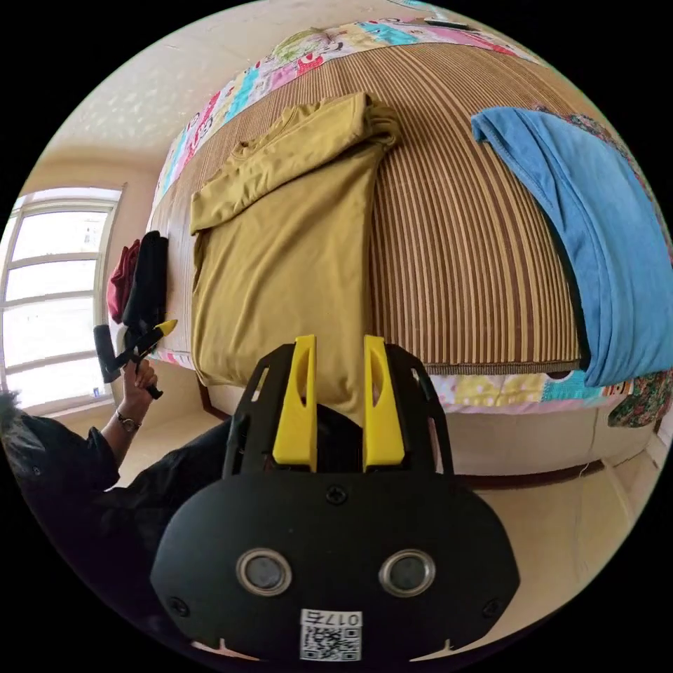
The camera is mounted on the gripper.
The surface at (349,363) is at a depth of 0.24 metres.
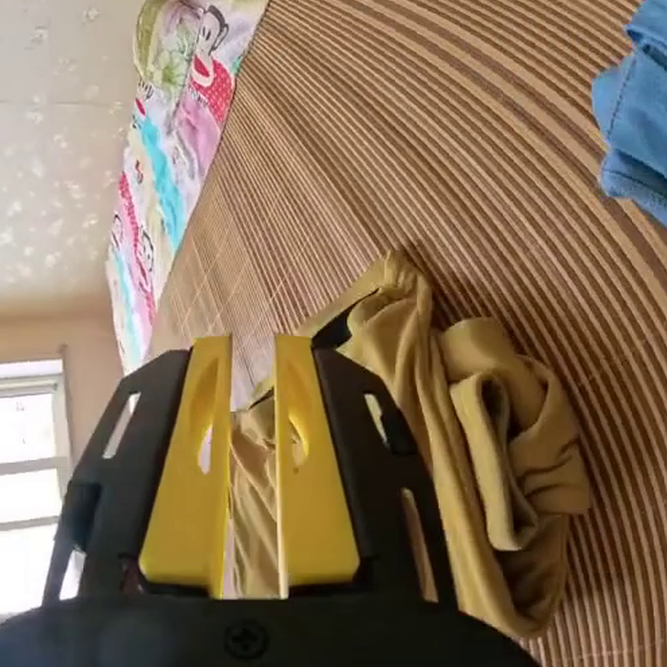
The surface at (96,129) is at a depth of 1.05 metres.
